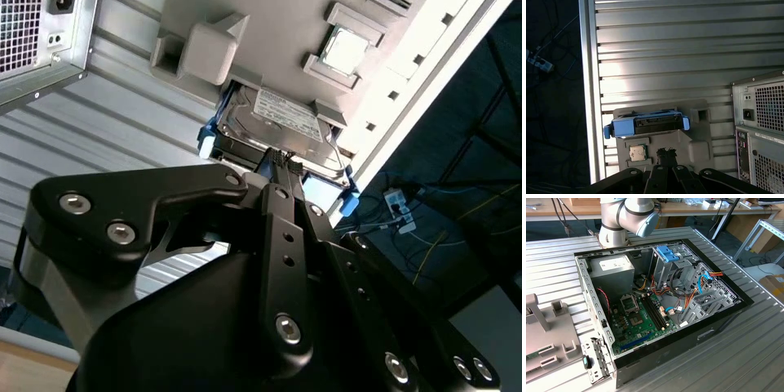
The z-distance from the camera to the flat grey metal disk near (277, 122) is 10.1 in.
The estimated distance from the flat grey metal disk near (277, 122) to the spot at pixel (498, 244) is 64.1 in.
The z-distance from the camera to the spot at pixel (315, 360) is 2.7 in.
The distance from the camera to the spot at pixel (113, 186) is 3.3 in.
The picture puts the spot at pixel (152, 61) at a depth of 11.4 in.
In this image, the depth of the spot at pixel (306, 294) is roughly 3.0 in.
